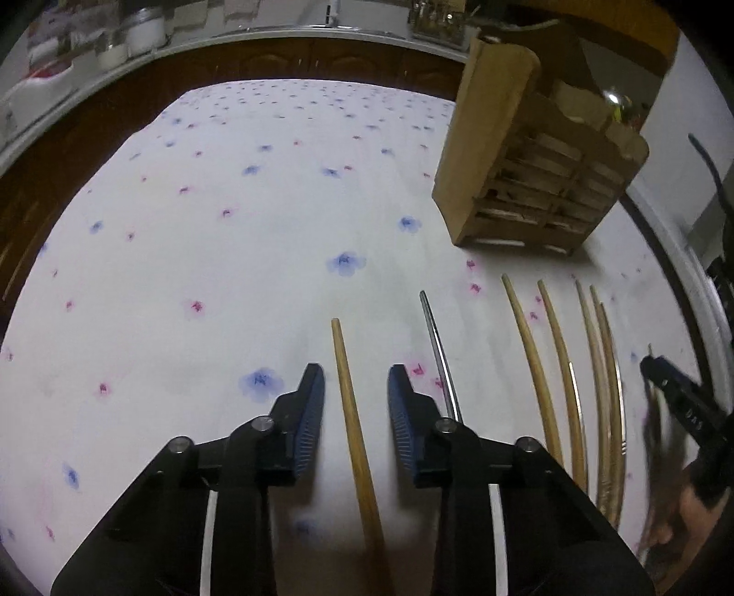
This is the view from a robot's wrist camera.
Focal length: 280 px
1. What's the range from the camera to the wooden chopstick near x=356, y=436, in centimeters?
about 11.2 cm
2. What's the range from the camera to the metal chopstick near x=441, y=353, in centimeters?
about 13.8 cm
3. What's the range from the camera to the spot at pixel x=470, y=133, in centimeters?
about 14.2 cm
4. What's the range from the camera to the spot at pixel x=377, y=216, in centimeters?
about 18.5 cm
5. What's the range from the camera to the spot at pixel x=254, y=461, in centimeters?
about 6.4 cm
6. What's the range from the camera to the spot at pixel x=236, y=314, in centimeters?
about 13.5 cm
